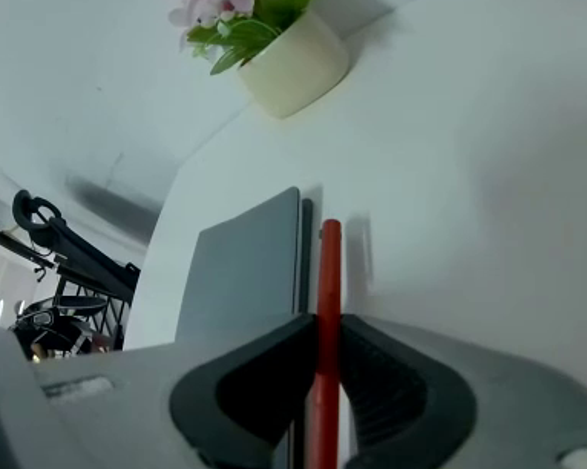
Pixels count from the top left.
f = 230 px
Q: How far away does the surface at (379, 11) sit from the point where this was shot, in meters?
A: 0.218 m
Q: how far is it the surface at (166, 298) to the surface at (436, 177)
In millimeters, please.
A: 335 mm
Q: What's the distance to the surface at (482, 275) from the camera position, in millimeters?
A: 83 mm
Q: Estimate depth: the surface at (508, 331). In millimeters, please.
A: 69 mm
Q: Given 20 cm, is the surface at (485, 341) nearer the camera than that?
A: Yep
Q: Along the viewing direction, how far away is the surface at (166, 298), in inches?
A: 11.8 in
